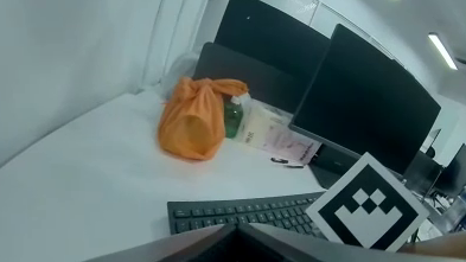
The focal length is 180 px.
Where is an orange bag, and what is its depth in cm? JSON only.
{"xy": [192, 127], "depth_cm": 35.0}
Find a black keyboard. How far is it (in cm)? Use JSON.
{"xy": [281, 211], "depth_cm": 31.3}
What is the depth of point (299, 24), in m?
0.578
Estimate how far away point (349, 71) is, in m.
0.424
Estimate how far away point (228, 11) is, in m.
0.552
